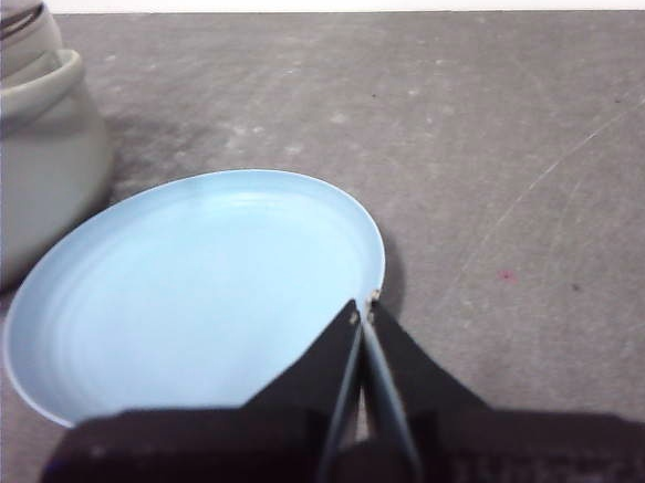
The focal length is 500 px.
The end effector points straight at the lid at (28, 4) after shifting 8.3 in to the left and 3.3 in up.
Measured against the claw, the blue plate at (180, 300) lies left.
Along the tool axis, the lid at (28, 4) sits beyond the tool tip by 9.0 in.
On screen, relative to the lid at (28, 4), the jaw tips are lower.
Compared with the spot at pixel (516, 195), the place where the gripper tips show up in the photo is lower.
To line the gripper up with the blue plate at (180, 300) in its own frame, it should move 4.2 in to the left and 3.1 in down.
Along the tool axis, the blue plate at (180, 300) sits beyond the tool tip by 5.5 in.
